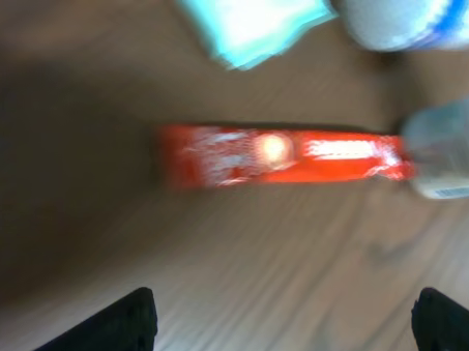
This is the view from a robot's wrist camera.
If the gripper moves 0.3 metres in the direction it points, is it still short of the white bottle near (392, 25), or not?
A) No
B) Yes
A
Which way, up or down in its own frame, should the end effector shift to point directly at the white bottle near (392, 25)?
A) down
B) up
B
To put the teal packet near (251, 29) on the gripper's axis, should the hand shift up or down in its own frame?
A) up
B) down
A
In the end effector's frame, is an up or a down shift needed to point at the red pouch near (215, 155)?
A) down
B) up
B
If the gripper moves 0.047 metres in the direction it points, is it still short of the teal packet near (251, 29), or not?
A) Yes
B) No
A
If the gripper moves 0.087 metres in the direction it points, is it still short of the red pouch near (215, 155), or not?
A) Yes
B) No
B
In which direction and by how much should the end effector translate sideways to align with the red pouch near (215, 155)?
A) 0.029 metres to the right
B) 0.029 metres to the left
B
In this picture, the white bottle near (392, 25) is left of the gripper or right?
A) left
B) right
B
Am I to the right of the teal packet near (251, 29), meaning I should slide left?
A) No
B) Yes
B
